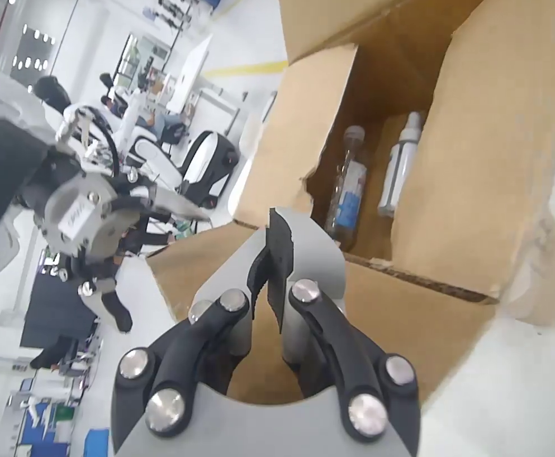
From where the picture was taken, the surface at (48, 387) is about 15 ft away.
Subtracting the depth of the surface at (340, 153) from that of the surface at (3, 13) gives 13 ft.
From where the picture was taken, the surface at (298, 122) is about 1 ft away.
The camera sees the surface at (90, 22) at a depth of 17 ft.
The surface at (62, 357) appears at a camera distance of 15 ft.
